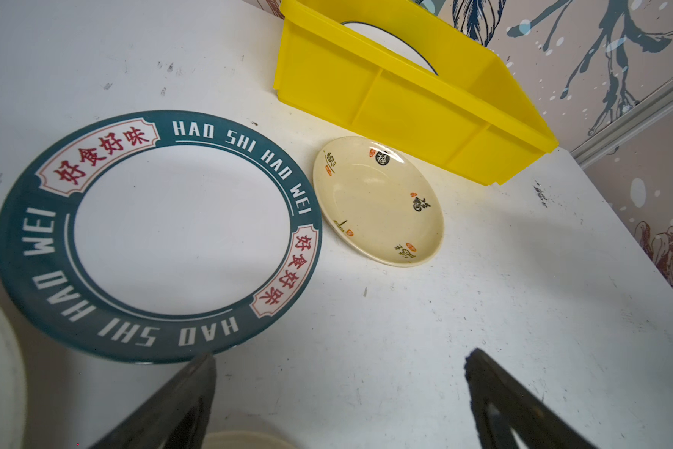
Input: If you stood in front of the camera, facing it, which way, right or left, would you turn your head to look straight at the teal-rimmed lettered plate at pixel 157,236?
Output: right
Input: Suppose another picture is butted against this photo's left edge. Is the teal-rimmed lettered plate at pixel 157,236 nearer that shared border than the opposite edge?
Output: yes
